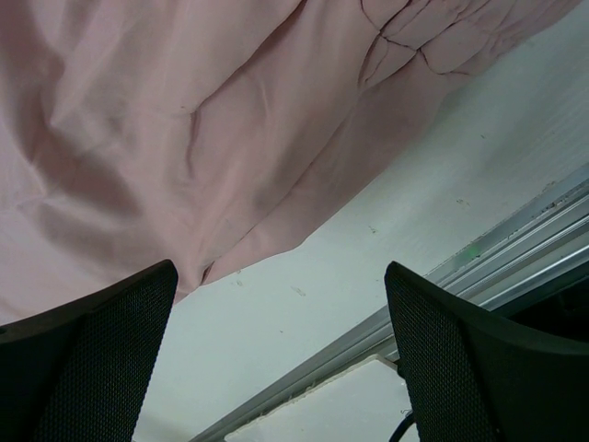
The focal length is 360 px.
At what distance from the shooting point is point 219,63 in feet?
0.441

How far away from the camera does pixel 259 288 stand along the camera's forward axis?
12.00 inches

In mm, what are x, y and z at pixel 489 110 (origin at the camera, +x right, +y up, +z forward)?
(90, 54, 165)

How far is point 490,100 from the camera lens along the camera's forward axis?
16.2 cm

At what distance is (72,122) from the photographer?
0.178 metres

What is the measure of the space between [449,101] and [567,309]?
0.511 ft

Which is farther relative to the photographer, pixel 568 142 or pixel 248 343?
pixel 248 343

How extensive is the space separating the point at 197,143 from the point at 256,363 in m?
0.295

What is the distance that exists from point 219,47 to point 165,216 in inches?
4.70

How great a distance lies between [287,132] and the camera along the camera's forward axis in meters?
0.147

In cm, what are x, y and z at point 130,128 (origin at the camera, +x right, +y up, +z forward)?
(-7.9, 4.7, 17.3)

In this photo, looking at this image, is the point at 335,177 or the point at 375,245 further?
the point at 375,245

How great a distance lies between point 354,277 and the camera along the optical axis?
263mm

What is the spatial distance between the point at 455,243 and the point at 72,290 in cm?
30.2

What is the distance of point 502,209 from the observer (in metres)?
0.195

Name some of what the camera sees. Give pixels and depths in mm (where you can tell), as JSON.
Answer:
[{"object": "gathered waistband", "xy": [433, 37]}, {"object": "metal rail", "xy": [497, 258], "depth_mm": 217}]

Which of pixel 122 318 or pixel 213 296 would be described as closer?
pixel 122 318

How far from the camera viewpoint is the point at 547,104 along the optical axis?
0.157m
